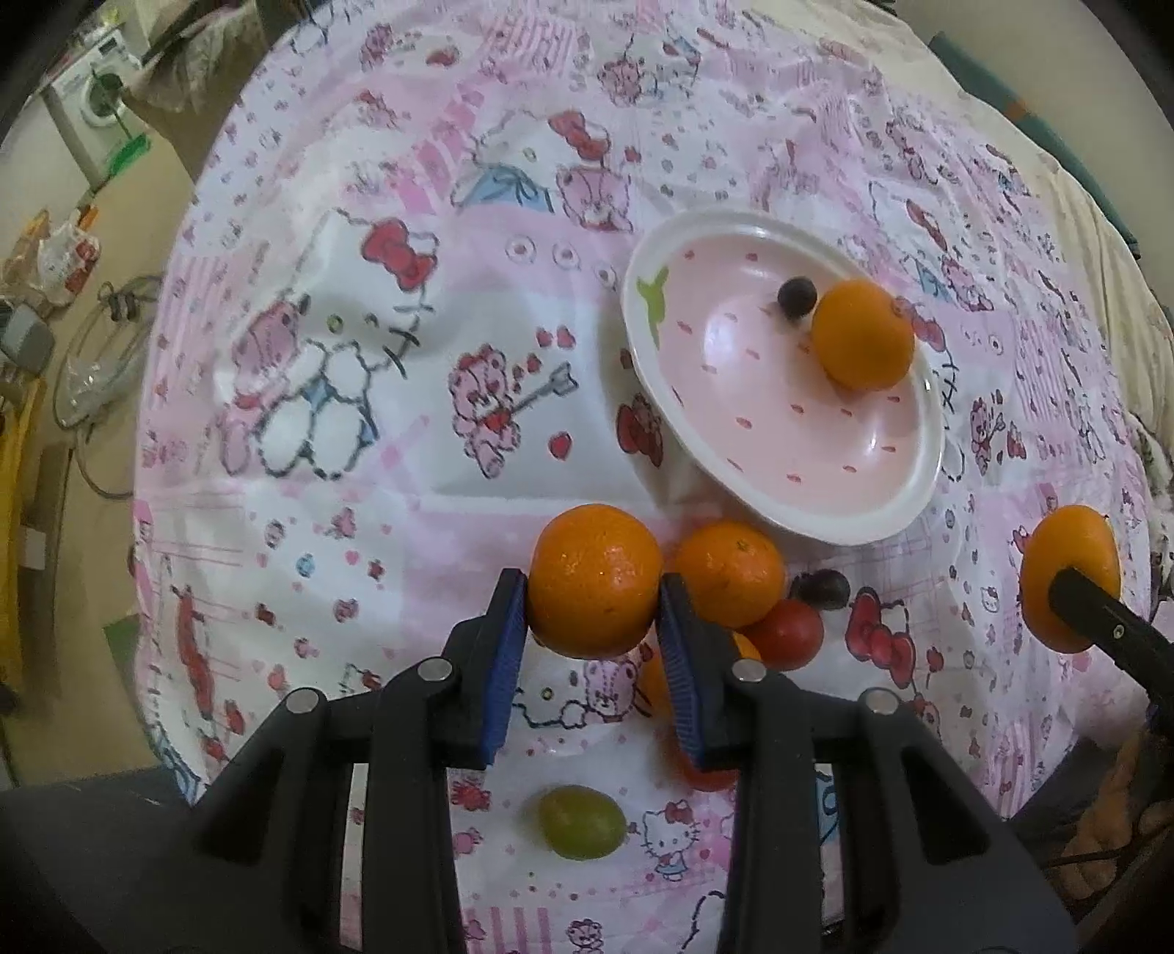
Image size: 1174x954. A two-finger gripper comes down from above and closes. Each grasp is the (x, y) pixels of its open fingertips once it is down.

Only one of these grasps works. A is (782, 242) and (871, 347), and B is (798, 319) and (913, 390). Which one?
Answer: B

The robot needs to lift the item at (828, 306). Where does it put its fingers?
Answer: [[815, 283], [897, 400]]

